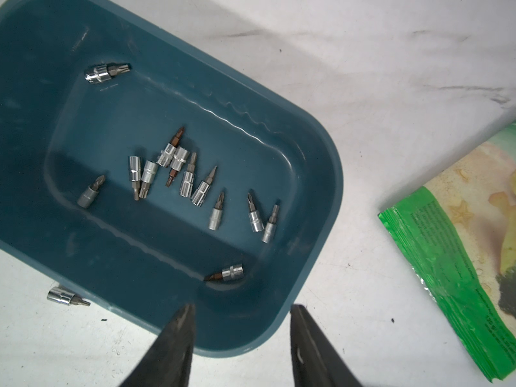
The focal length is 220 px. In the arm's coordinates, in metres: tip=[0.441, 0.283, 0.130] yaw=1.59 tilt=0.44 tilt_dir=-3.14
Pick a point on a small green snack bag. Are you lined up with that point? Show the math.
Small green snack bag: pixel (474, 229)
Spot straight below the gripper: (243, 248)
Error right in the image: about 0.196 m
Error up in the image: about 0.023 m
Image right, in the arm's axes = (cos(yaw), sin(yaw)) = (cos(1.59), sin(1.59)) = (-0.019, 1.000)
Image up, in the arm's axes = (-sin(yaw), cos(yaw)) = (-1.000, -0.019)
Move = error right * image right + error up * image up = 0.196 * (-0.019, 1.000) + 0.023 * (-1.000, -0.019) = (-0.027, 0.196) m
Target = tip + move = (0.441, 0.283) + (-0.027, 0.196) = (0.414, 0.479) m
Distance to move = sqrt((-0.027)^2 + 0.196^2) = 0.198 m
Lined up (within 0.02 m)? 0.198 >= 0.02, so no
